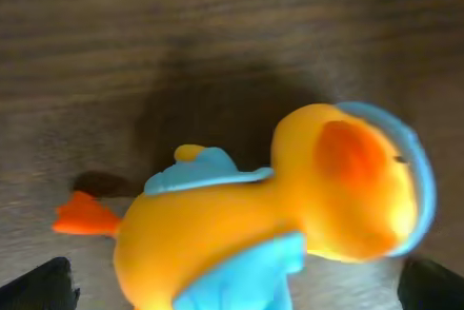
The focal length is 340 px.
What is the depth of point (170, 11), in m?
0.12
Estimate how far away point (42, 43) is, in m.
0.12
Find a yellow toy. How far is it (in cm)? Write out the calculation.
Pixel: (222, 226)
Endpoints: (119, 282), (431, 175)
Size in pixels = √((431 - 119)² + (282 - 175)²) = 330 px
Real size ≈ 9.7 cm
Distance from the camera = focal length · real size / size in pixels = 340 · 9.7 / 330 = 10.0 cm
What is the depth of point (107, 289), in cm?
13.8
